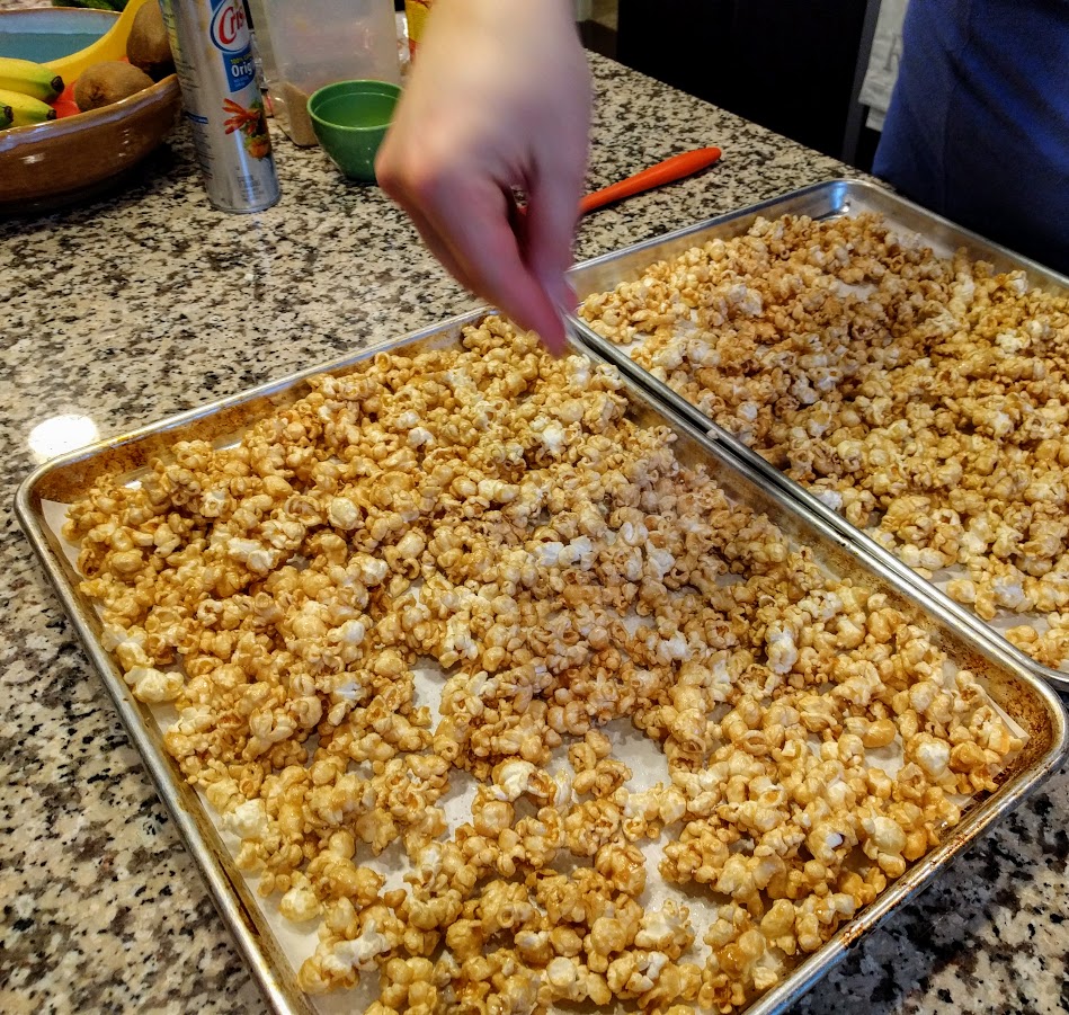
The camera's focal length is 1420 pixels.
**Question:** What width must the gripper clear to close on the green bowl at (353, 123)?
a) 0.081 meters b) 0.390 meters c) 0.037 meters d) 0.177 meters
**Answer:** a)

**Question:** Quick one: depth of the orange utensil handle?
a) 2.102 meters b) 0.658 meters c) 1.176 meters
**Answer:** c)

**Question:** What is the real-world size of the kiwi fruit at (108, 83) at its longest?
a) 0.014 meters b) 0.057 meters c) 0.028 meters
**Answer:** b)

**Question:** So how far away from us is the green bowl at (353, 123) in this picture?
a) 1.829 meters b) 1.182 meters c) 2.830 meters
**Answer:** b)

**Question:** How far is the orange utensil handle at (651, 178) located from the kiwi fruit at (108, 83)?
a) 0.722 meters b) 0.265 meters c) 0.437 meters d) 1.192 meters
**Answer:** c)

